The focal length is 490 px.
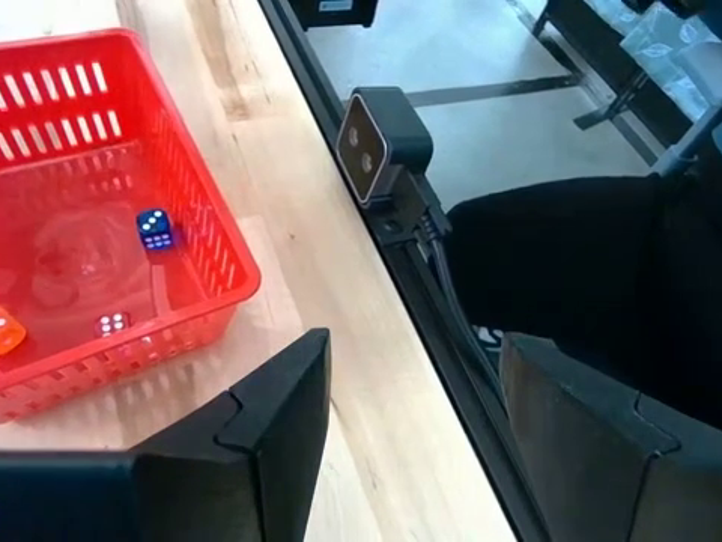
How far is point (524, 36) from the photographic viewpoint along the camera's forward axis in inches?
80.87

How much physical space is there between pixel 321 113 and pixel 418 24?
187.9cm

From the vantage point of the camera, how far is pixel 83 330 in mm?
206

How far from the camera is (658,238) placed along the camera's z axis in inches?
19.76

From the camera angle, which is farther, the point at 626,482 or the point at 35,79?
the point at 35,79

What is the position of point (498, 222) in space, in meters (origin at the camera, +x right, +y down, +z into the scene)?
(0.146, -0.052, 0.514)

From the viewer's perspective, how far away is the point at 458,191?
1489mm

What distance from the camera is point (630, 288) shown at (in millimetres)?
510

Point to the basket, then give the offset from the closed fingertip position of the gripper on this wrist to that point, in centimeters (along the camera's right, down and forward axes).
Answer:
[211, 226], offset (-7.2, -3.7, 8.5)

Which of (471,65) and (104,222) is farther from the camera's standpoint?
(471,65)

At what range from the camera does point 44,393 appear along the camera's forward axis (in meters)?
0.167

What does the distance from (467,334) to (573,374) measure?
6.11 inches

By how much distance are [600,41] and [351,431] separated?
209.9 cm

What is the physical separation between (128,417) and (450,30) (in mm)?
2106

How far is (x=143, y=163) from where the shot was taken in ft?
0.841

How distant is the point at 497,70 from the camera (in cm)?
188.6

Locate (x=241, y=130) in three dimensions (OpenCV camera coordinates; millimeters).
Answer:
(-70, -82, 288)

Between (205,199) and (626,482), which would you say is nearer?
(626,482)
